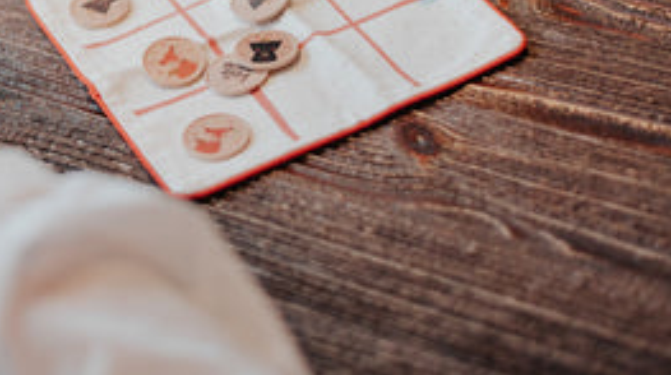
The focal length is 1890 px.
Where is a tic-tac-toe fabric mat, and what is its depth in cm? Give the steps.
Position in the image: (335, 19)
Edges: (65, 54), (488, 3)
Size in the image = √((488 − 65)² + (54 − 3)²) = 426 px
True size ≈ 17.4 cm
Distance from the camera = focal length × true size ÷ size in the image = 1890 × 17.4 ÷ 426 = 77.2 cm
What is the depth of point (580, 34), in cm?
74.6
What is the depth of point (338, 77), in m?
0.74
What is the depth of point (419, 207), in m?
0.69
